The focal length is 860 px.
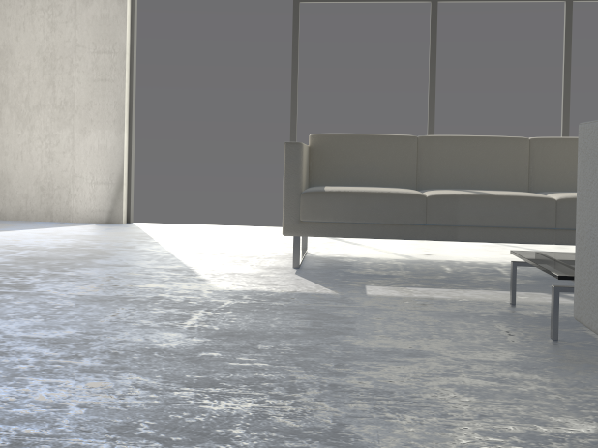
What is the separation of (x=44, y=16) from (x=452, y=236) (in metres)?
3.95

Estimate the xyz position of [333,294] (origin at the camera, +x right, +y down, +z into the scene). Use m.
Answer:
(0.13, 0.26, 3.27)

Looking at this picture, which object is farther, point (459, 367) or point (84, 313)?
point (84, 313)

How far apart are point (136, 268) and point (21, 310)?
116cm

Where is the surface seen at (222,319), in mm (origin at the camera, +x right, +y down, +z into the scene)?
(-240, 297, 2674)

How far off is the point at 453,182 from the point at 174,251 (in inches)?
60.1

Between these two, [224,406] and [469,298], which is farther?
[469,298]

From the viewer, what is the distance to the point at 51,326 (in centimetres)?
247

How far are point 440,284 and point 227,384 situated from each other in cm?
189

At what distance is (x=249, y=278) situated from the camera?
365 cm

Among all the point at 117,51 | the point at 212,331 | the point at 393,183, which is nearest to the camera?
the point at 212,331

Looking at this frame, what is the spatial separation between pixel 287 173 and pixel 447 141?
1.00m

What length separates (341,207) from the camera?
3985mm

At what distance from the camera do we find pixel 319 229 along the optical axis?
401cm

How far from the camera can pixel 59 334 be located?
2.37 m

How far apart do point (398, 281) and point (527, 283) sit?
21.7 inches

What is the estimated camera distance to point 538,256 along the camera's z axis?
301cm

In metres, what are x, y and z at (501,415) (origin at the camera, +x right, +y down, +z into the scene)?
(0.40, 0.38, 1.76)

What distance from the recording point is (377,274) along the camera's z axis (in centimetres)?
392

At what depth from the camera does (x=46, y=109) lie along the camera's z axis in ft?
21.2

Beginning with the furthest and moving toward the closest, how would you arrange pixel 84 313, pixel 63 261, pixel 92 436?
pixel 63 261
pixel 84 313
pixel 92 436

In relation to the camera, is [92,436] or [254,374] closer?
[92,436]

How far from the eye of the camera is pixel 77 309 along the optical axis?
2769 millimetres
